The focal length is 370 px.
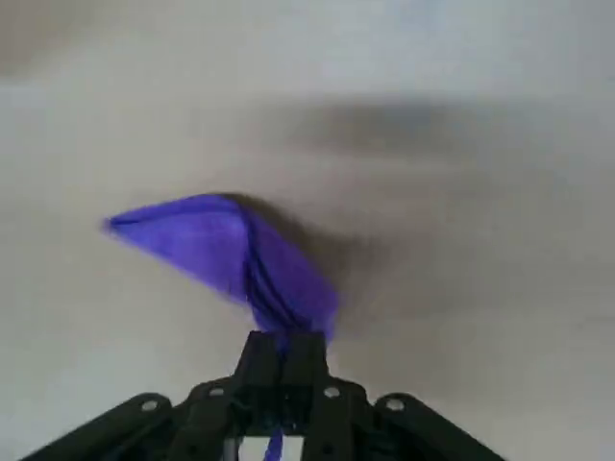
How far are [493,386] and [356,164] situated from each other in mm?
232

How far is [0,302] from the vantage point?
386mm

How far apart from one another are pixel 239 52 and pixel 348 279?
0.187 meters

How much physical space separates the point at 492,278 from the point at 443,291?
0.124ft

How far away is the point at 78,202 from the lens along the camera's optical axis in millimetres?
319

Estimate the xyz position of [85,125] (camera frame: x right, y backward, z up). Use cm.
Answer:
(-17.7, -29.0, 8.6)

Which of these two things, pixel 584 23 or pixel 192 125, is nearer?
pixel 584 23

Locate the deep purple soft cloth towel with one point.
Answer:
[221, 245]

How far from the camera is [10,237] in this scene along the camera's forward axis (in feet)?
1.142

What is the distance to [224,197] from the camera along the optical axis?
293mm

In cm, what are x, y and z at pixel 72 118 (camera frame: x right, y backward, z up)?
(-18.7, -28.9, 9.1)

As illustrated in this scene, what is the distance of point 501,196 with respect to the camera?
26.0 cm

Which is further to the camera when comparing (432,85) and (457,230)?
(457,230)

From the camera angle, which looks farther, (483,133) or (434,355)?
(434,355)

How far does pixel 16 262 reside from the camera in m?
0.360

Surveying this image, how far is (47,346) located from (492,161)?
1.542ft

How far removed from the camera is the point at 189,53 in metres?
0.255

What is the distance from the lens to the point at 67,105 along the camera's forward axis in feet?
0.935
